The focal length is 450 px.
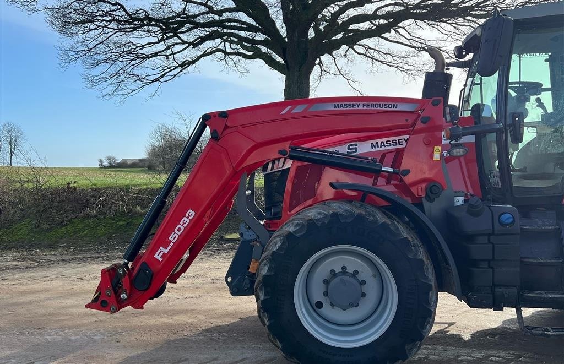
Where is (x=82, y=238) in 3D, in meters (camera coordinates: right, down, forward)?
(-4.51, 1.27, 10.22)

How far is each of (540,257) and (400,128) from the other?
156cm

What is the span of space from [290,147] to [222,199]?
80 cm

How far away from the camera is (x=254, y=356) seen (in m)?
3.87

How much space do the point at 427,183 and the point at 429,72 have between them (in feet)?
4.58

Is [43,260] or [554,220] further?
[43,260]

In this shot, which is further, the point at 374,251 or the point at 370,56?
the point at 370,56

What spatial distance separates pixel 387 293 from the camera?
11.3 feet

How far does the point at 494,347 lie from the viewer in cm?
396

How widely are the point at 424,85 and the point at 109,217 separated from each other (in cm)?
882

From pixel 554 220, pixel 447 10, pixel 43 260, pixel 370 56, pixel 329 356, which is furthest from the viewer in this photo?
pixel 370 56

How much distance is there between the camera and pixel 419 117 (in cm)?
375

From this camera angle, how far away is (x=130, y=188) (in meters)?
12.0

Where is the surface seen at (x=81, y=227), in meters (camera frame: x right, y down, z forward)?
(-4.77, 1.09, 10.74)

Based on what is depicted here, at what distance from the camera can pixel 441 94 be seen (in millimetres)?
4551

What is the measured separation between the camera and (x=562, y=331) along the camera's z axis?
11.0 feet

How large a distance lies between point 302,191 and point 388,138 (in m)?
0.86

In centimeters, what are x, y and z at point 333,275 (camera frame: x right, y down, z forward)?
(40, 72, 350)

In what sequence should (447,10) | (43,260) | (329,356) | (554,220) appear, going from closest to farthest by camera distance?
1. (329,356)
2. (554,220)
3. (43,260)
4. (447,10)

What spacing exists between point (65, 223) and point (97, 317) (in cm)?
680

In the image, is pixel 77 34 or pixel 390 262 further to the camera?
pixel 77 34

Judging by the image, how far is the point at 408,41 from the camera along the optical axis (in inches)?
582

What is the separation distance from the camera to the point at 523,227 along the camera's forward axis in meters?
3.78
